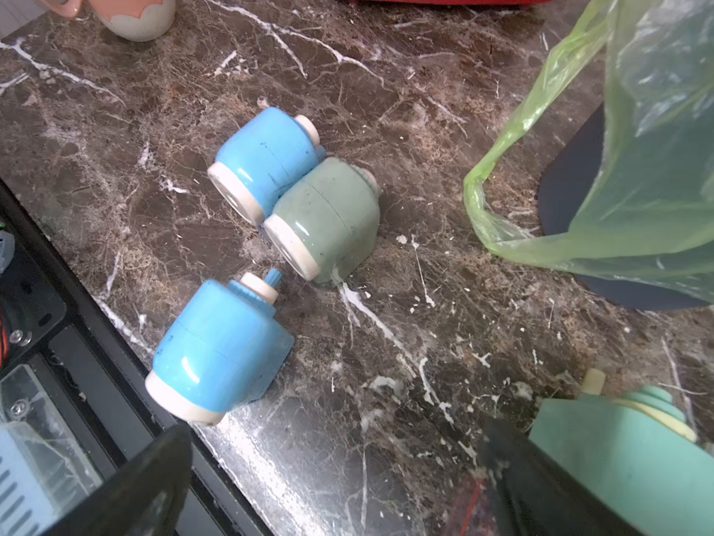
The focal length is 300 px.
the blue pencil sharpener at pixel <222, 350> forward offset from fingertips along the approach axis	63 millimeters.
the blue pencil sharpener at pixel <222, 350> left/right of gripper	Left.
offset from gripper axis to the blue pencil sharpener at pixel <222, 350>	Left: 64 millimeters and down: 23 millimeters.
